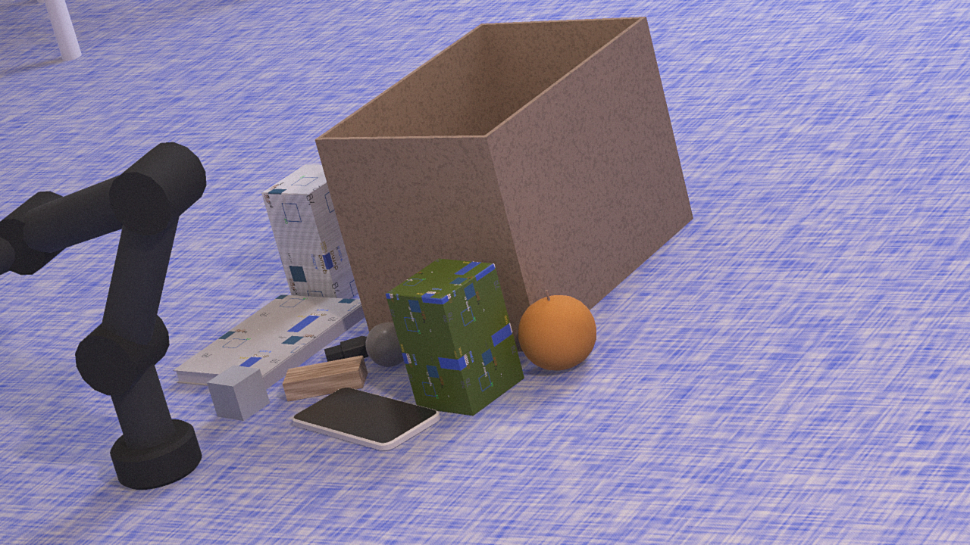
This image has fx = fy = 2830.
Depth of the block near (324, 378) from the viewer?
2.7 m.
In this picture, how far from the camera is the box near (309, 235)?
2.9 m.
How far does the box near (309, 235) sit from the block near (324, 378)?
0.2 m.
From the surface at (543, 28), how far is the cube near (238, 393)?
0.5 m.
I want to know how far the plug near (347, 349) is from the camera.
2.7 m.
How far is the surface at (297, 159) beyond the cube near (238, 393) as seen from the camera?
0.7 m.
I want to know how far the surface at (543, 28) is from the camera.
2.9 m.
